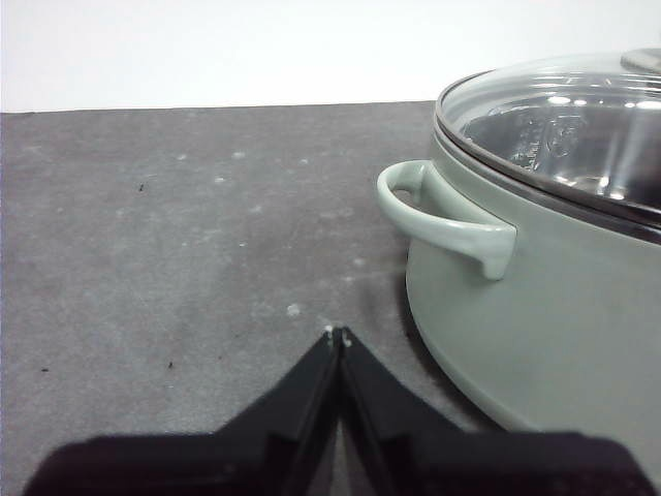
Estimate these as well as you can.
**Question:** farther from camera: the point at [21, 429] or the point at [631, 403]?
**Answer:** The point at [21, 429].

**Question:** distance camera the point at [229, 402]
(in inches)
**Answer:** Roughly 10.3 inches.

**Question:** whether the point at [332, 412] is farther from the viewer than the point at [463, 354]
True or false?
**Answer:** False.

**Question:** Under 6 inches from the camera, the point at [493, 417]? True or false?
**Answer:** False.

